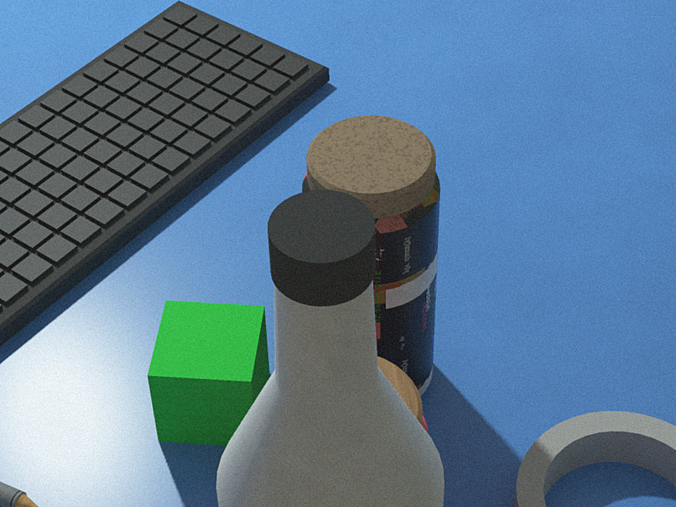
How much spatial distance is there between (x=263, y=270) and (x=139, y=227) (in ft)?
0.26

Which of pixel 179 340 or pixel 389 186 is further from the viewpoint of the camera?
pixel 179 340

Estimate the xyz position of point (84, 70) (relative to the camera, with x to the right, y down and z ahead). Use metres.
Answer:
(-0.163, -0.118, 0.933)

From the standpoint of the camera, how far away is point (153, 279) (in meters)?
0.81

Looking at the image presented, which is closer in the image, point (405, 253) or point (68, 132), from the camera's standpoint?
point (405, 253)

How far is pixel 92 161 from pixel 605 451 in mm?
353

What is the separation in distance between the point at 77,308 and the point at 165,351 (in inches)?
4.36

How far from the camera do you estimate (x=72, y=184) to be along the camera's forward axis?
2.783ft

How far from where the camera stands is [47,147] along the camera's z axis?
2.868 ft

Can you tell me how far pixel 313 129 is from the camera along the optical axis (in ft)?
2.98

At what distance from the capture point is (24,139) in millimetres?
883

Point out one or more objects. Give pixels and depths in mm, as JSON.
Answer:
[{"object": "block", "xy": [207, 370], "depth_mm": 698}]

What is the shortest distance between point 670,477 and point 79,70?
1.507 feet

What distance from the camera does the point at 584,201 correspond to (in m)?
0.85

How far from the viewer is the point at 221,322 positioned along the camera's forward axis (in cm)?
72.1

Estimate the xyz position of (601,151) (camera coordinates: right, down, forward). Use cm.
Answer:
(16.1, -6.2, 88.7)

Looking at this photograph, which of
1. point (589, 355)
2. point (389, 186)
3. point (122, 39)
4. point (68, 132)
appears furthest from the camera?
point (122, 39)

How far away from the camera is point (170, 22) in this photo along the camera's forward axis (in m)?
0.97
